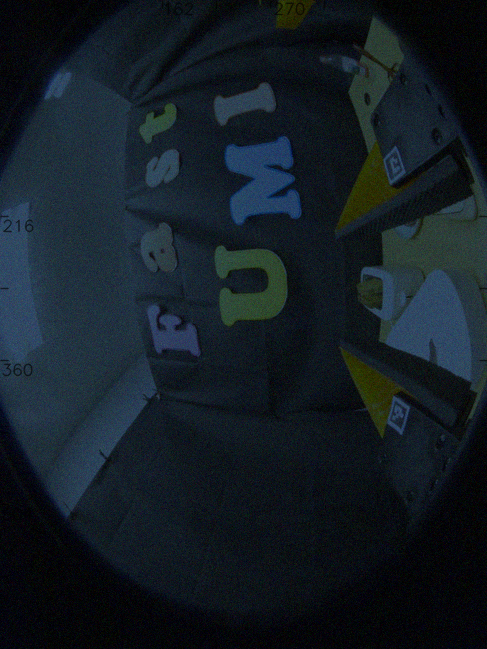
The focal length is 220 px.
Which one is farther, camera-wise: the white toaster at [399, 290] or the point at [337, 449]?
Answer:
point at [337, 449]
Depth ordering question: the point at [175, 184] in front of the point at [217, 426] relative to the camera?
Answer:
yes
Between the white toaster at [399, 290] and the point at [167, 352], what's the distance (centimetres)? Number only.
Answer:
128.6
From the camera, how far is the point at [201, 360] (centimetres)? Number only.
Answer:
115.0
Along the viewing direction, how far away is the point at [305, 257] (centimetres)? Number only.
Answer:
77.1
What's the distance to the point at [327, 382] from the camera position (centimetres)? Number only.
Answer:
96.0
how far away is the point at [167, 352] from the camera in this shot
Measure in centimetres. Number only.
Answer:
122.0
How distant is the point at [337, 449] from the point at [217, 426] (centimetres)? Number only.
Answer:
73.3
